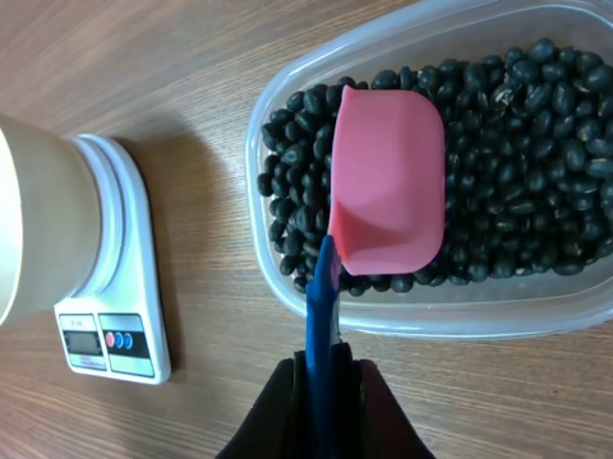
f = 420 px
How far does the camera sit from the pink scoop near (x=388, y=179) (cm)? 13.6
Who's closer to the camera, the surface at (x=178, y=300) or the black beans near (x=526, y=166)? black beans near (x=526, y=166)
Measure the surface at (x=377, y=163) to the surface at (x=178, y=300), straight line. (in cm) 25.8
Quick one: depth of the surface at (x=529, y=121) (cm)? 15.7
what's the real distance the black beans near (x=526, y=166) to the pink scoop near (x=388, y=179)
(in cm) 6.7
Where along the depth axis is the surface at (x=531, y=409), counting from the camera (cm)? 19.4
